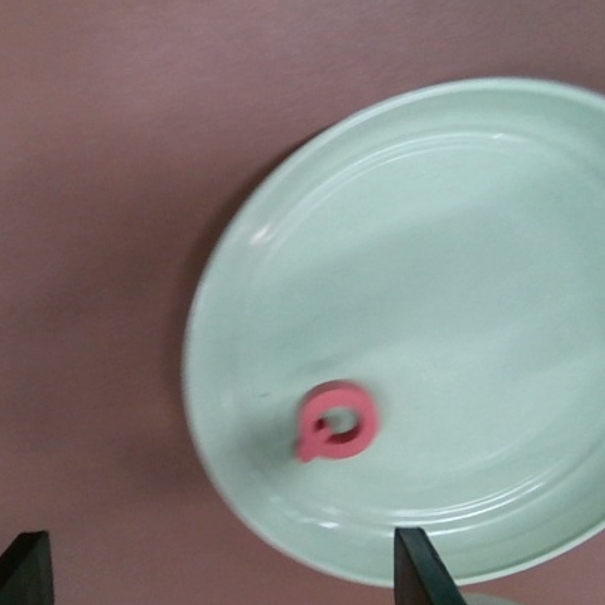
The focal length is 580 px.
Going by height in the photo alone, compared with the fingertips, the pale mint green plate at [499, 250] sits higher.
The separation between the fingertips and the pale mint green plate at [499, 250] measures 14 cm.
